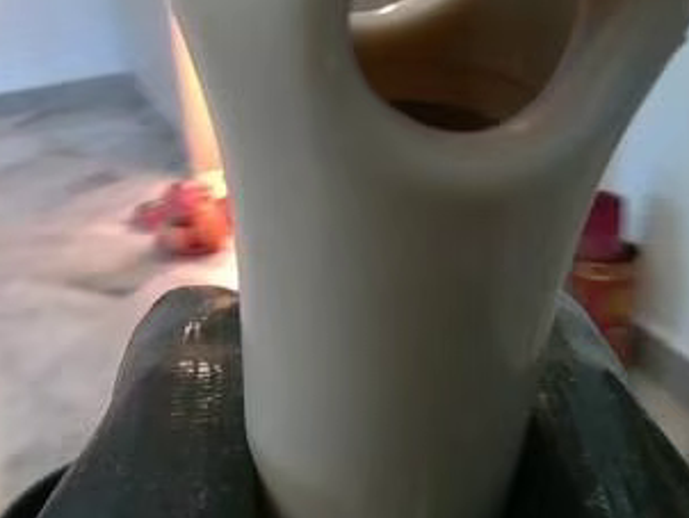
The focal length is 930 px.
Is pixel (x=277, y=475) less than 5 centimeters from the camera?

No.

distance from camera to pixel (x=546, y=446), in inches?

It's roughly 2.8 inches from the lens.

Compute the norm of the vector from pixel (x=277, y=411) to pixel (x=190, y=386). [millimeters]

The distance is about 10 millimeters.

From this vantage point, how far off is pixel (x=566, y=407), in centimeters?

I'd estimate 7.6 centimeters.

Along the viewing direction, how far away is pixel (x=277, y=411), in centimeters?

6.3 centimeters.

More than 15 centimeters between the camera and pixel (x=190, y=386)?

No.

